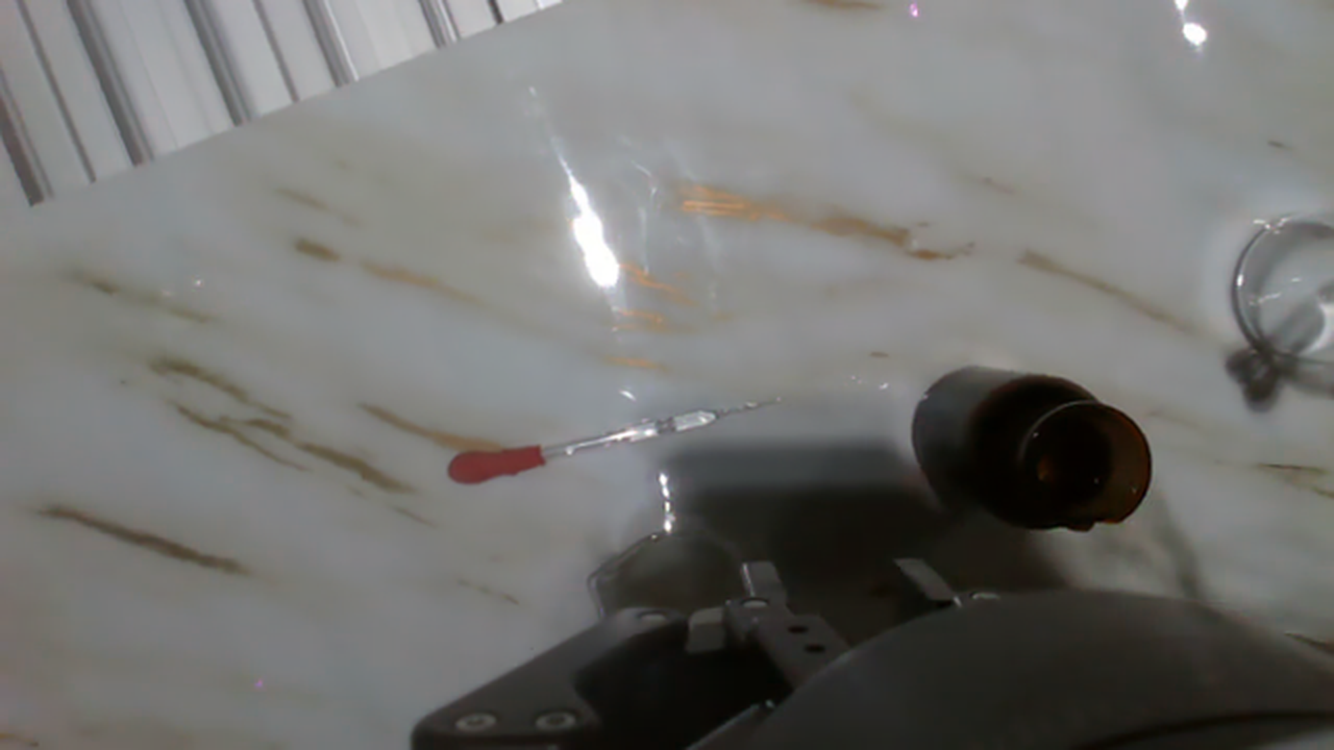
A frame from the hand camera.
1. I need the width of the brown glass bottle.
2.1 inches.
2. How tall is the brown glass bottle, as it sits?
4.0 inches.
